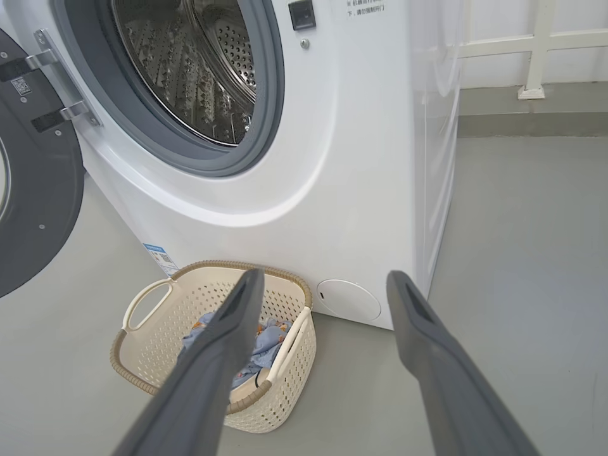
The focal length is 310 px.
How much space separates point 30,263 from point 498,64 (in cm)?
121.8

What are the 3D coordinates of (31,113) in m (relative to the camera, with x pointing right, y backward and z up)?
(-0.372, -0.427, 0.157)

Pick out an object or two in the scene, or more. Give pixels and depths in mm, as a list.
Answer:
- steel perforated drum (195, 64): 565 mm

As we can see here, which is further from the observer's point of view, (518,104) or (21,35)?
(518,104)

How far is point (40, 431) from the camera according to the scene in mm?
527

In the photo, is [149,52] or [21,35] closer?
[21,35]

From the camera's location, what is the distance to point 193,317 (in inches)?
22.70

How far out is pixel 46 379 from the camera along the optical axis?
61.9cm

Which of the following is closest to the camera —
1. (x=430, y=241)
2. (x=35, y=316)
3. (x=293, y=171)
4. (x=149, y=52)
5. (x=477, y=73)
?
(x=293, y=171)

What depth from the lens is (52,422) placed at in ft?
1.76

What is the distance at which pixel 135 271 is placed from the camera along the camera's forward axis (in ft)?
2.72

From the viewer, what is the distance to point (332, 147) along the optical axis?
1.032 ft

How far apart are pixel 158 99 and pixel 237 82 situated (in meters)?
0.16

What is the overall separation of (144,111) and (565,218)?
792 millimetres

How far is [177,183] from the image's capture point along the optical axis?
504 mm

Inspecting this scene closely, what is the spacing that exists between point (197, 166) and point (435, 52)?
1.087 feet

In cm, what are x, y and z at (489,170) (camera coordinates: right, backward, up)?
(47.4, -78.6, 14.9)

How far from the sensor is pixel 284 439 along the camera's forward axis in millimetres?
427
